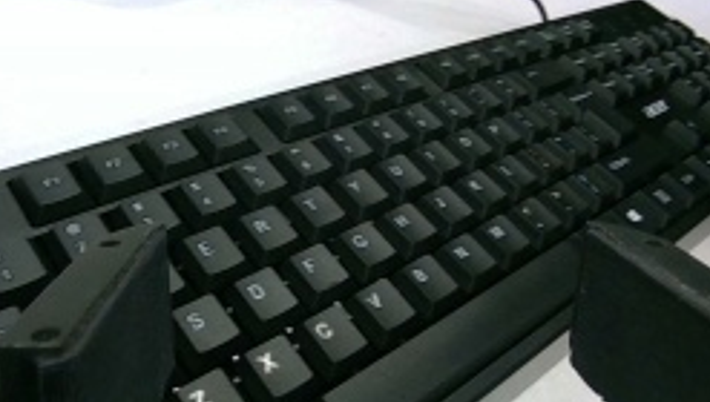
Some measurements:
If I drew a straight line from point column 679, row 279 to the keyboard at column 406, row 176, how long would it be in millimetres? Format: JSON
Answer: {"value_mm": 103}
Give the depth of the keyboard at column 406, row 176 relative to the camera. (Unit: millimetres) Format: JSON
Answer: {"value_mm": 177}
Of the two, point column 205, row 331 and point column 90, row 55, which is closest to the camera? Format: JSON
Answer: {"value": "point column 205, row 331"}
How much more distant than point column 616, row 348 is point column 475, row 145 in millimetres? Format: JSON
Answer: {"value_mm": 106}
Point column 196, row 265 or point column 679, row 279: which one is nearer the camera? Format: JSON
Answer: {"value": "point column 679, row 279"}
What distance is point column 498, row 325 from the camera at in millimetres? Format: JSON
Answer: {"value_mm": 157}
